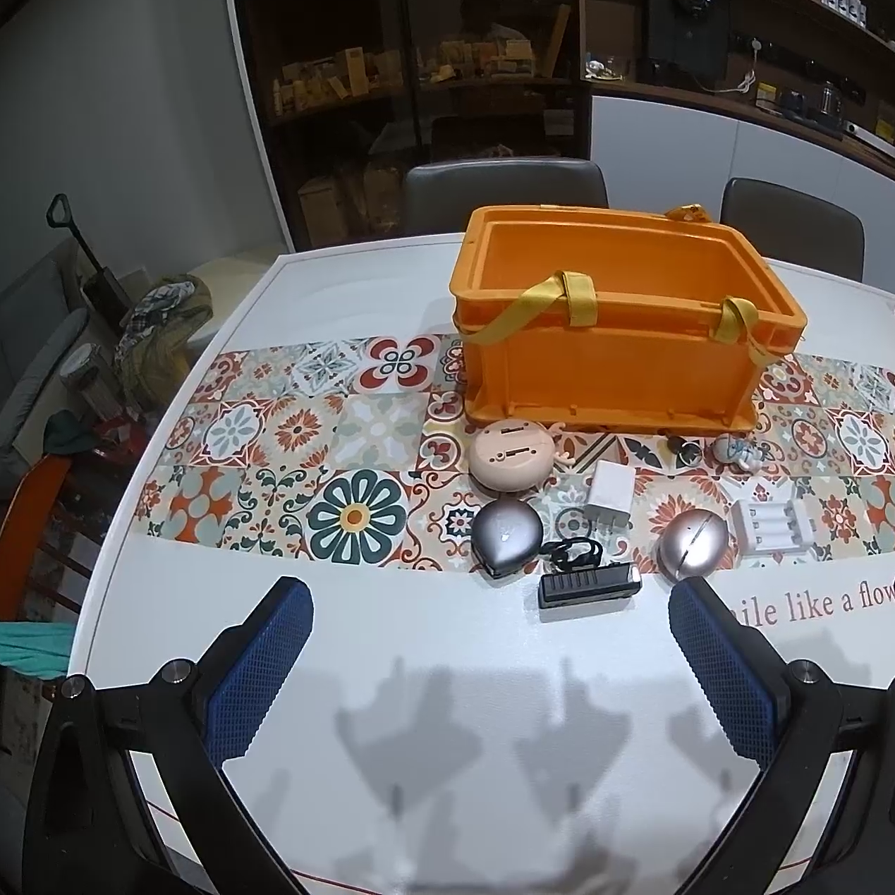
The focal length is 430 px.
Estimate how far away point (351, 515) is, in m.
0.360
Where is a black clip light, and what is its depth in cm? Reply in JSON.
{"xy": [589, 587], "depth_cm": 28.5}
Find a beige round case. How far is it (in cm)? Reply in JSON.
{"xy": [510, 454], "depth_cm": 34.5}
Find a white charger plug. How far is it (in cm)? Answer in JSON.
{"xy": [611, 492], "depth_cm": 33.4}
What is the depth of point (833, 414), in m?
0.401
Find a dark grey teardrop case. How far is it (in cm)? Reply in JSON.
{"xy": [507, 531], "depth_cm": 31.5}
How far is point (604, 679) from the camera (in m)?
0.270
